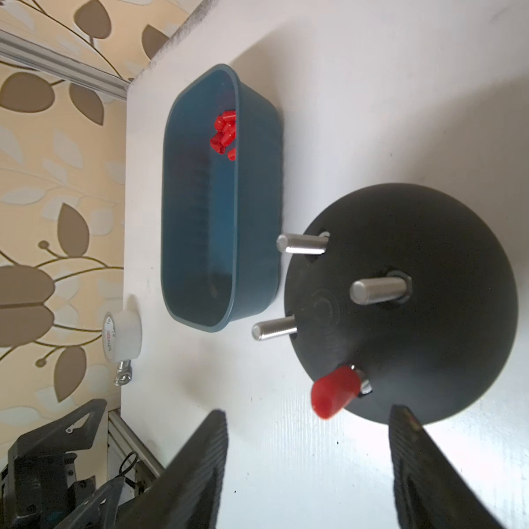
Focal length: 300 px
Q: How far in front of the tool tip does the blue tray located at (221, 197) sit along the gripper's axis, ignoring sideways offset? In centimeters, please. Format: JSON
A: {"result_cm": 32.3}
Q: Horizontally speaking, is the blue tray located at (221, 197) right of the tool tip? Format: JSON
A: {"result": false}
